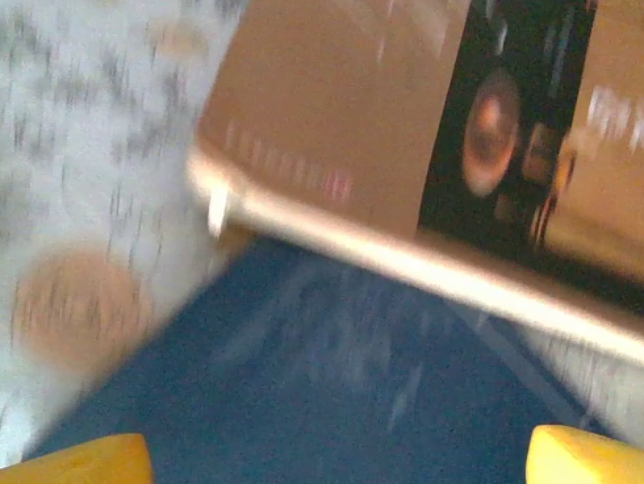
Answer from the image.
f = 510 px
The spot at (531, 191) from the spot at (263, 328), distance?
1) 4.7cm 2) 9.1cm 3) 17.4cm
2) 9.1cm

Compute the norm of the vector from the spot at (635, 361) to the spot at (112, 29).
1) 57.6cm 2) 21.2cm 3) 34.9cm
2) 21.2cm

Could you tell me how far apart the spot at (438, 364) and the spot at (155, 57) really are?
1) 13.4cm 2) 2.8cm 3) 6.1cm 4) 29.4cm
1) 13.4cm

